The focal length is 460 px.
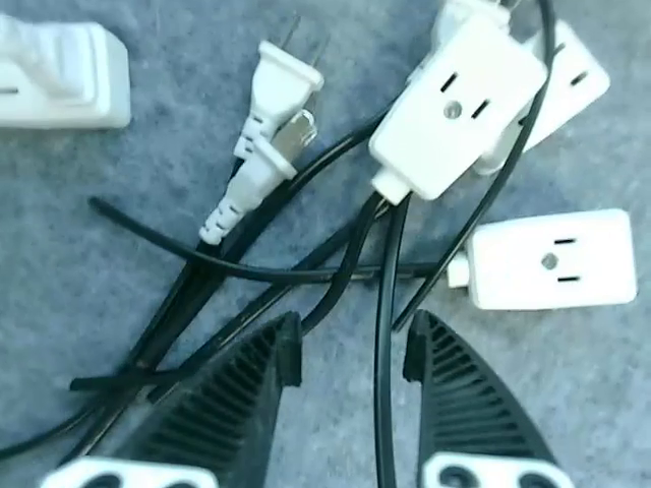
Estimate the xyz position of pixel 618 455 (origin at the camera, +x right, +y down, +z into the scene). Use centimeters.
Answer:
(10.1, 7.6, 16.4)

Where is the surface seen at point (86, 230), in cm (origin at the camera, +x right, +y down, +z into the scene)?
(-8.5, -0.5, 15.8)

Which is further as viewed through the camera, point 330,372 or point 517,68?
point 330,372

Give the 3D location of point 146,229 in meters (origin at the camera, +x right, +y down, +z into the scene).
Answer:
(-0.063, -0.005, 0.154)

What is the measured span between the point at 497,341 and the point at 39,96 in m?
0.171

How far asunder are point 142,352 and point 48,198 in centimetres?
6.2

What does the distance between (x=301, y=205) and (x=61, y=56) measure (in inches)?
3.45

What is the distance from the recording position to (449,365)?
4.09 inches

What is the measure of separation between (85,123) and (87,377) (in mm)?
84

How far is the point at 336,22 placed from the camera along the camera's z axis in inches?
6.53

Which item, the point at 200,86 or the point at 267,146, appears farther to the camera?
the point at 200,86

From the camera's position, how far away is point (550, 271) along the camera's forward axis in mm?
147

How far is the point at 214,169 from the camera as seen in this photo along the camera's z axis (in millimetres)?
161

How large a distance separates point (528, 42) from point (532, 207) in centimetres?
5.6

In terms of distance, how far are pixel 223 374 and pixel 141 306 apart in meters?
0.071

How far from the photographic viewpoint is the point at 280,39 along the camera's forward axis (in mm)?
165

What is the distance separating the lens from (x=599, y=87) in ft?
0.490

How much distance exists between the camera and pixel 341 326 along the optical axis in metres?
0.161

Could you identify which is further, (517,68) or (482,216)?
(482,216)

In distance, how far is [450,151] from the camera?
13.4 cm

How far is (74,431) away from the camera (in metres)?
0.154
